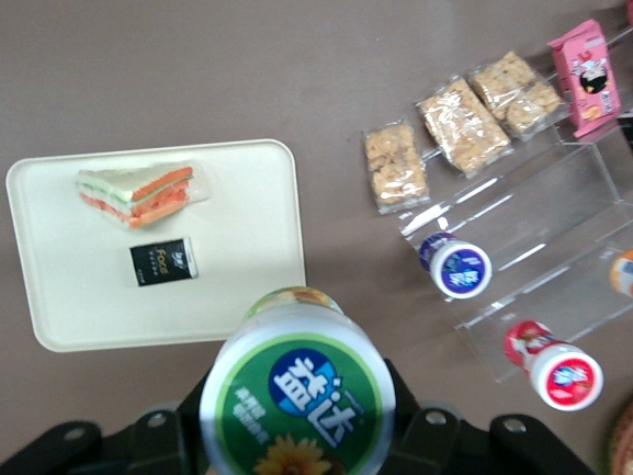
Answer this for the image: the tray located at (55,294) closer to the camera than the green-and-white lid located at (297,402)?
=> No.
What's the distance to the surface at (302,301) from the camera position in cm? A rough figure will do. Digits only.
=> 15
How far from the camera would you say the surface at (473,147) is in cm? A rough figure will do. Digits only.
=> 50
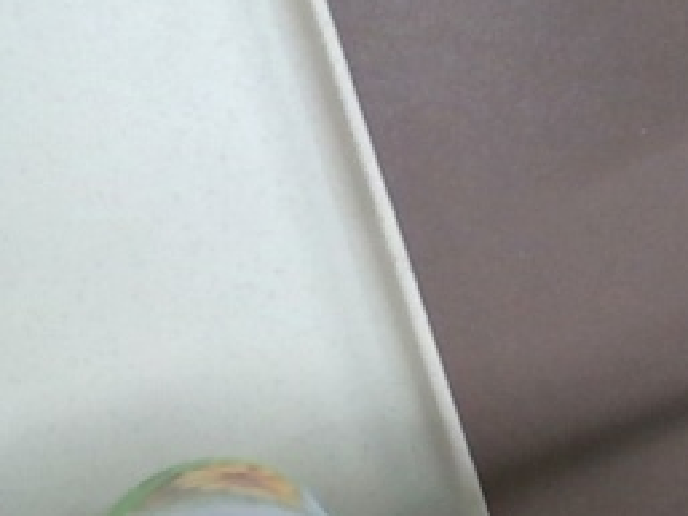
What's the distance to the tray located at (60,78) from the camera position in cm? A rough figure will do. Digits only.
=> 22
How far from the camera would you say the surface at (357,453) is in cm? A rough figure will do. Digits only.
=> 22
